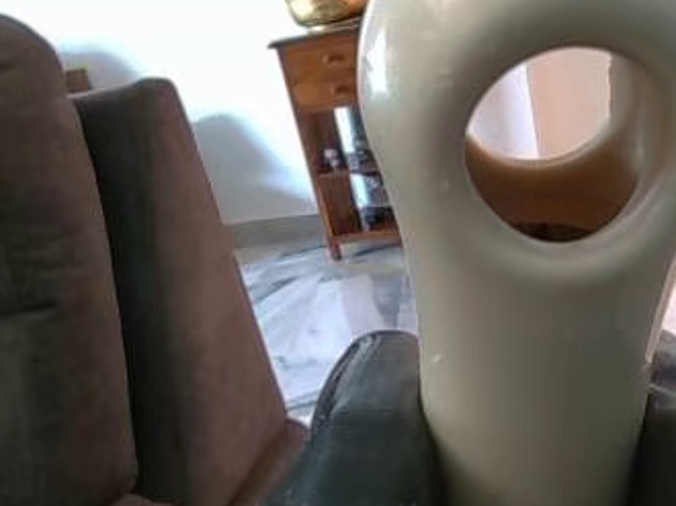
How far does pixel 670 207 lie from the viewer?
0.06 metres

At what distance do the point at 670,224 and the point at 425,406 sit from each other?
0.087ft

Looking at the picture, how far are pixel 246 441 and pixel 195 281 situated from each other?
0.548 feet

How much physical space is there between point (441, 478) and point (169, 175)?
0.78 meters

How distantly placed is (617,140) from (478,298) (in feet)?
0.06

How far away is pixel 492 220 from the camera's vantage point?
0.203 feet

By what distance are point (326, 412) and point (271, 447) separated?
0.81 meters

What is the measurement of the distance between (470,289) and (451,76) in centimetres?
1.6

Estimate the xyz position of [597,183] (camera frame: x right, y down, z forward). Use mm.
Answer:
(21, -6, 68)

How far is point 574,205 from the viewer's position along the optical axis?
0.226 ft

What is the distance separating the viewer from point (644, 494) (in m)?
0.07

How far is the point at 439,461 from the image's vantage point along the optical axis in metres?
0.07

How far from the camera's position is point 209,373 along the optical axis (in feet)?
2.69

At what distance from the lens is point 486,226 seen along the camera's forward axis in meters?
0.06

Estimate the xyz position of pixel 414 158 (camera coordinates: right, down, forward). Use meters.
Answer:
(0.006, -0.007, 0.063)

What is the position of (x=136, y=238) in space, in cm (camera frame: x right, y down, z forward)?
(-18.1, -1.1, 80.0)

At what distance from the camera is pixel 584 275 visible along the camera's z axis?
0.06m

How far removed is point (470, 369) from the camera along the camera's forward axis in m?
0.07
